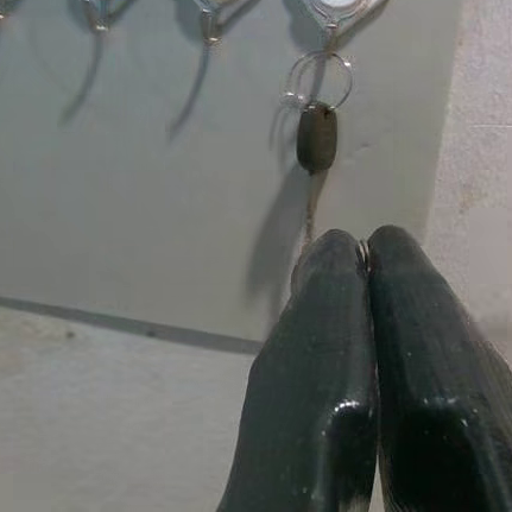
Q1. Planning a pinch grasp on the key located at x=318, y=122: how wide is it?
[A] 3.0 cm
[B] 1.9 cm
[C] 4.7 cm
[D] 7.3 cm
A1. B

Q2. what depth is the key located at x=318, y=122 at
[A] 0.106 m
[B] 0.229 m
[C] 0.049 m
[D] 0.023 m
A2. B

